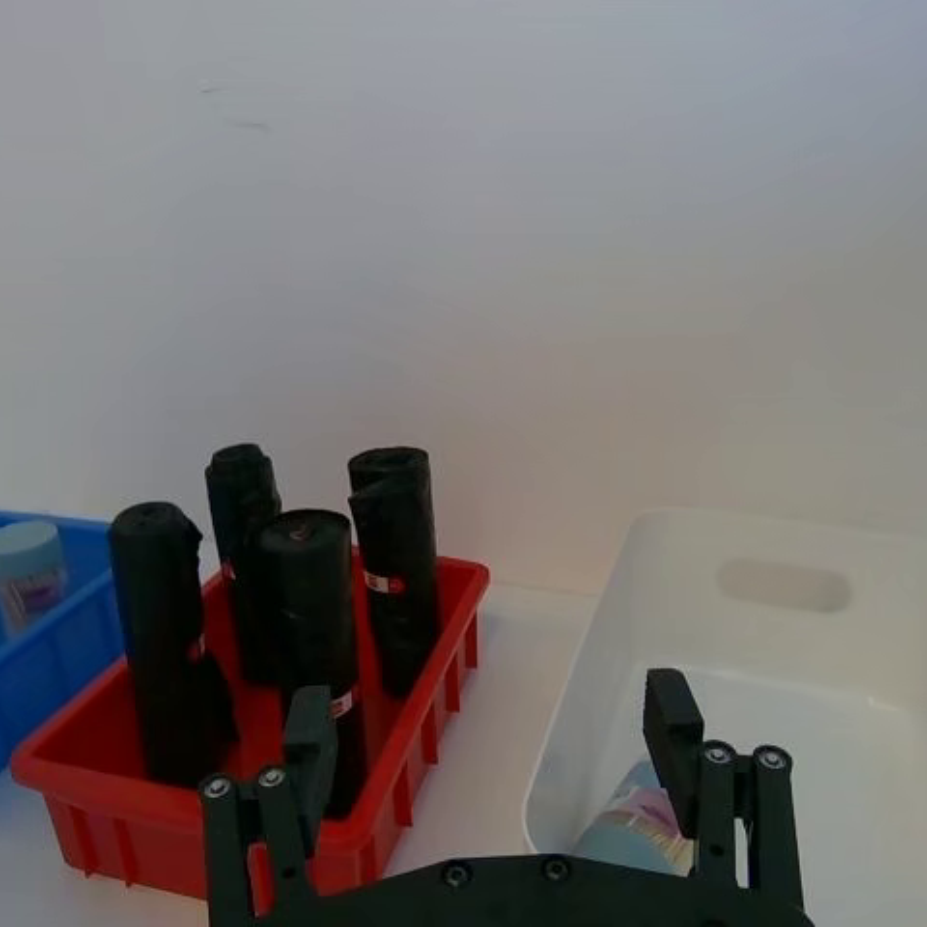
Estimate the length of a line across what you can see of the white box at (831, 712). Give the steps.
True size ≈ 19.7 cm
Edges: (805, 883), (860, 533)
Apparent size = √((860 - 805)² + (883 - 533)²) = 354 px
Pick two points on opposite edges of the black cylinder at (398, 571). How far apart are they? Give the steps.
True size ≈ 4.2 cm
Edges: (365, 574), (435, 569)
Apparent size = √((435 - 365)² + (574 - 569)²) = 70 px
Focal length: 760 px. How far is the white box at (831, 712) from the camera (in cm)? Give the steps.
Depth = focal length · true size / apparent size = 760 · 19.7 / 354 = 42.3 cm
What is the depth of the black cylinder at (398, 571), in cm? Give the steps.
Depth = focal length · true size / apparent size = 760 · 4.2 / 70 = 45.6 cm
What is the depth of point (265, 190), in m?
0.56
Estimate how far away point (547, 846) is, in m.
0.30
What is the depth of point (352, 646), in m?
0.38
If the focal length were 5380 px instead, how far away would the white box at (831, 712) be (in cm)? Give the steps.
Depth = focal length · true size / apparent size = 5380 · 19.7 / 354 = 299.4 cm
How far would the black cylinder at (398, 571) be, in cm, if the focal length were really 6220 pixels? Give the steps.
Depth = focal length · true size / apparent size = 6220 · 4.2 / 70 = 373.2 cm
